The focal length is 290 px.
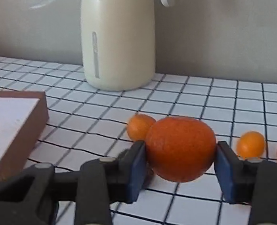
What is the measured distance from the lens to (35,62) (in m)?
0.665

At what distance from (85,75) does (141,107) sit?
0.478 feet

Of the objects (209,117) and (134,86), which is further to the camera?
(134,86)

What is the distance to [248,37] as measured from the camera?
1.707ft

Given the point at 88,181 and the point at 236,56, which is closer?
the point at 88,181

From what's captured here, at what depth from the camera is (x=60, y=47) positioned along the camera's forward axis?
2.251 feet

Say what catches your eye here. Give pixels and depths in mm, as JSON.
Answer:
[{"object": "tray", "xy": [2, 126], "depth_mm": 408}]

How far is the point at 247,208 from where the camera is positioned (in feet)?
0.847

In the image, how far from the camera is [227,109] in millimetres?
440

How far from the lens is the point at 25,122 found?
337 millimetres

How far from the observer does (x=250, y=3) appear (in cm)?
49.2

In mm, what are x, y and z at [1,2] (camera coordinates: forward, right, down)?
(701, -382, -282)

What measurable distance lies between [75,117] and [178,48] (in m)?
0.263

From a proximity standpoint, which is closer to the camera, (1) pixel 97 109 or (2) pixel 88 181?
(2) pixel 88 181

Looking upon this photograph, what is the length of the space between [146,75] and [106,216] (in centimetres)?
45.8

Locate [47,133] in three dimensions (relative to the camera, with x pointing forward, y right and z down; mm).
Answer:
(399, -127, 31)

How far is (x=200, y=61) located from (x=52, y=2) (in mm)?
372

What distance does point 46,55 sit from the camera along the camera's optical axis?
0.711m
